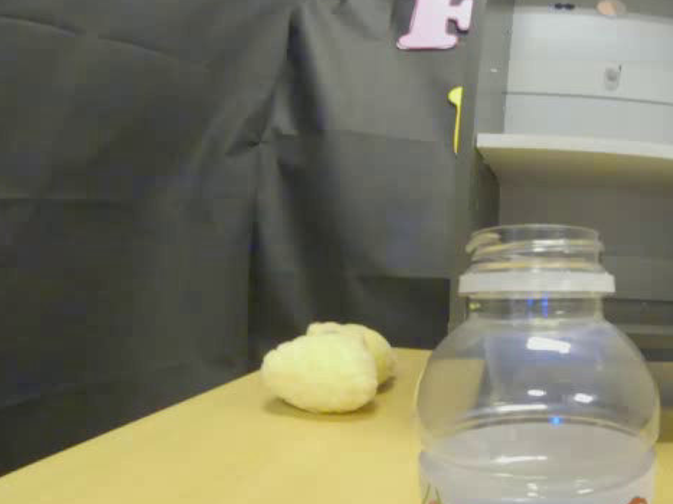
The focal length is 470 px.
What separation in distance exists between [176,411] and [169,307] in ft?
1.601

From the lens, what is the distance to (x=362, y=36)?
4.457 ft

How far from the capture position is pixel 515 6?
720mm

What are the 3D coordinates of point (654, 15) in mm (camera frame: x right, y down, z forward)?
(515, -542, 607)

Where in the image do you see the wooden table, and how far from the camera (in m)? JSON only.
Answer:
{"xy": [206, 491], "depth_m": 0.354}

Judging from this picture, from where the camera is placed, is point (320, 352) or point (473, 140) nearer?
point (473, 140)

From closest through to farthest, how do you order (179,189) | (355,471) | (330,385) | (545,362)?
(545,362) → (355,471) → (330,385) → (179,189)

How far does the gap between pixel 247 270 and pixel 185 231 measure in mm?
218

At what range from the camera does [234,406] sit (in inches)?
22.98

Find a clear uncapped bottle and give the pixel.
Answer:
(535, 462)

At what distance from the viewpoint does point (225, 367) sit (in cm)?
109.9

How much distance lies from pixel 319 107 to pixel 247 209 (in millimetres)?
375

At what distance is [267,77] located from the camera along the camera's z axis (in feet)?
4.400

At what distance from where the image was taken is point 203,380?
1.048 meters

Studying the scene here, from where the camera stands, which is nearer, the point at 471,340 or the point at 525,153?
the point at 471,340

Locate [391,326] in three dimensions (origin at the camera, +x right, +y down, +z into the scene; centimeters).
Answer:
(13.1, 20.4, 110.7)

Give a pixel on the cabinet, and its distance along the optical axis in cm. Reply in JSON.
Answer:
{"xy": [610, 95], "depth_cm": 63.8}

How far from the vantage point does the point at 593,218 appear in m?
0.620

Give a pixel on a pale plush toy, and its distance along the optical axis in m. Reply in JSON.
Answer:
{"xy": [327, 366], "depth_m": 0.541}

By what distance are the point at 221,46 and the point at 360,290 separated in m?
0.888

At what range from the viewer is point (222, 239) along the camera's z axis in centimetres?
116.5
